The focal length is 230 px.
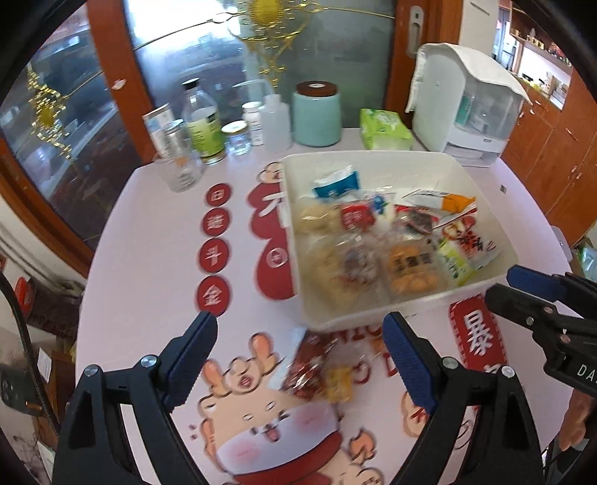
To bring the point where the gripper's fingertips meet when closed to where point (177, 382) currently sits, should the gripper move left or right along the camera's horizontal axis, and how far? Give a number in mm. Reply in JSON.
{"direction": "left", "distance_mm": 43}

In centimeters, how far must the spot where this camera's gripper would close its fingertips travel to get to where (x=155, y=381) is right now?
8.7

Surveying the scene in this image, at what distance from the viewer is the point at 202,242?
0.349 m

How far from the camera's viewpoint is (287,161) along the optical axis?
0.318m

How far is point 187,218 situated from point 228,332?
0.226m

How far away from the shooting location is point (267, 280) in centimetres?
31.0

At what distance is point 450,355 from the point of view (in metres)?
0.235

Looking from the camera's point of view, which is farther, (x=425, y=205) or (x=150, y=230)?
(x=150, y=230)

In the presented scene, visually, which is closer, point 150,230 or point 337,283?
point 337,283

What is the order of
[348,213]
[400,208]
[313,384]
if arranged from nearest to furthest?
1. [313,384]
2. [348,213]
3. [400,208]

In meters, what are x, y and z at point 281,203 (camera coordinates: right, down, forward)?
(-0.027, -0.083, 0.382)

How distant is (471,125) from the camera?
354 mm

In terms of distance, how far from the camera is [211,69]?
36.2 centimetres

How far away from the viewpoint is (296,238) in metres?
0.319

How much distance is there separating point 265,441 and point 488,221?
431 millimetres

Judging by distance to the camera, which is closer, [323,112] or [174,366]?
[174,366]

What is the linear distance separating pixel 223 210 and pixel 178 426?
1.147 ft

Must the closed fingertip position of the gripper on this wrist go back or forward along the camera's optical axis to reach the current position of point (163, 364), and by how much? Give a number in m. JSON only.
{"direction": "back", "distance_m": 0.063}

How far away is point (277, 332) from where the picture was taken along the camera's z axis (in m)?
0.272

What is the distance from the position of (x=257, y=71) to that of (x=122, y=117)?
34.6cm

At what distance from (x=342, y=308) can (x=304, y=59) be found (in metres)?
0.522

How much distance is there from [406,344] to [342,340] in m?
0.192

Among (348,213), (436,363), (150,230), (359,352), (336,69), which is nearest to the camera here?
(436,363)

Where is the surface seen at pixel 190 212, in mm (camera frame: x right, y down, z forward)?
(-197, -75, 387)

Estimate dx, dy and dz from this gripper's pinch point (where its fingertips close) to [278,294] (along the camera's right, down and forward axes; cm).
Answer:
(-2.4, 2.0, 16.8)

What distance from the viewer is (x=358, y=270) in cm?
25.4

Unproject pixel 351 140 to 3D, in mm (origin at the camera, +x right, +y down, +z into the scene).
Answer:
(129, -266, 486)
